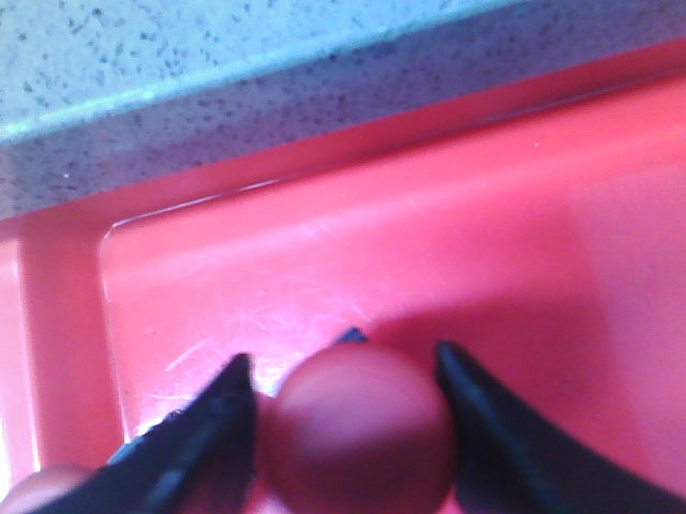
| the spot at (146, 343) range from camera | 195 millimeters |
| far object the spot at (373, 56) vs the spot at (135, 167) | The spot at (135, 167) |
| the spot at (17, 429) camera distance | 166 millimeters |
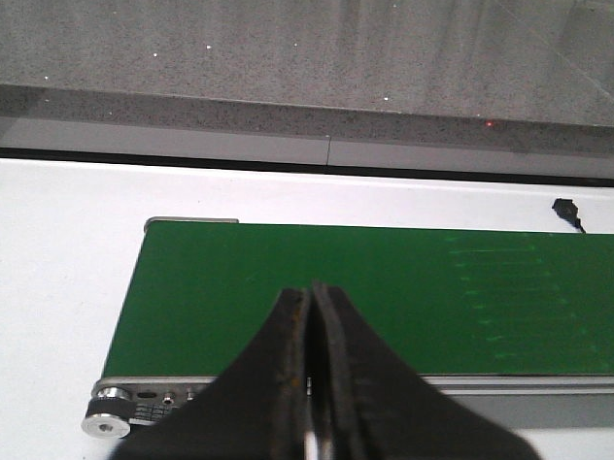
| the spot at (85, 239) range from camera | 484 millimeters |
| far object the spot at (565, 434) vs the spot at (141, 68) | The spot at (141, 68) |
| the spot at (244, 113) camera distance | 547 millimeters |
